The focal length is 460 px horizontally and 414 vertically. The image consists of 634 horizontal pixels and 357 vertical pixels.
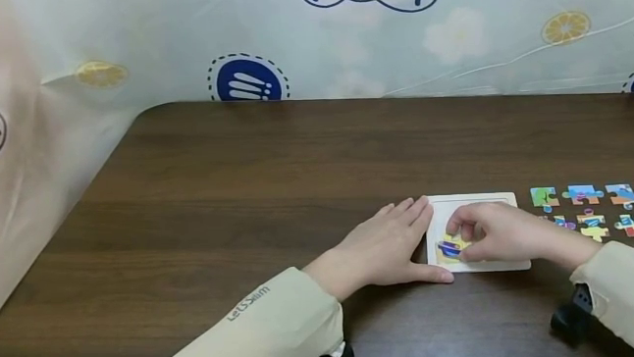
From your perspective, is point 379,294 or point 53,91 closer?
point 379,294

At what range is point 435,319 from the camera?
46.0cm

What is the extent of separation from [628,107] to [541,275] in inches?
14.33

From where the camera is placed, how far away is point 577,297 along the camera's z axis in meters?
0.364

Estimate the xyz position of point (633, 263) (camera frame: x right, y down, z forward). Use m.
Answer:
(0.254, 0.080, 0.338)

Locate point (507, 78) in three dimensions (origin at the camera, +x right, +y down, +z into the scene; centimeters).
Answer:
(28.0, -16.4, 63.4)

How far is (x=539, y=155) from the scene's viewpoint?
0.572 meters

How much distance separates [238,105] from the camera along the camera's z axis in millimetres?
775

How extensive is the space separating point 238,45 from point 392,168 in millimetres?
299

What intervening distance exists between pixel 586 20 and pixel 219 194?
53.0cm

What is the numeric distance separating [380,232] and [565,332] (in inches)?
7.91

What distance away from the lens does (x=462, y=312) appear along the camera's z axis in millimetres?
458

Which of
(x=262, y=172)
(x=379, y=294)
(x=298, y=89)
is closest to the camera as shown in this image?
(x=379, y=294)

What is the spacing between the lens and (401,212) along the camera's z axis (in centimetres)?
51.7

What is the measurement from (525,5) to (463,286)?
0.385 m

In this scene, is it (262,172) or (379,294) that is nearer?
(379,294)

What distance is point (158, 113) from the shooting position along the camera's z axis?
0.795 m

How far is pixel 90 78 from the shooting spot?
687 millimetres

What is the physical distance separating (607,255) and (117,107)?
683 millimetres

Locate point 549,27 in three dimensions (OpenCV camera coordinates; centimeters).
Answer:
(30.0, -21.9, 53.7)

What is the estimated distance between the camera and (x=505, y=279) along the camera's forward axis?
18.51 inches

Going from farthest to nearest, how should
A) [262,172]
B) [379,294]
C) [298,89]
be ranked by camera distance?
[298,89] > [262,172] > [379,294]
